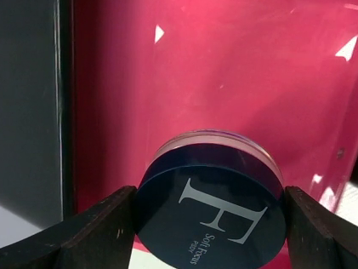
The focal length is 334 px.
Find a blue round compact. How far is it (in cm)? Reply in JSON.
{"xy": [206, 219], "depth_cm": 13.1}
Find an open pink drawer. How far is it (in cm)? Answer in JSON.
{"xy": [228, 61], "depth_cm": 25.8}
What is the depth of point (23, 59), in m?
0.162
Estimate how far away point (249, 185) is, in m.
0.121
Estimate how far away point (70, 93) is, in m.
0.162
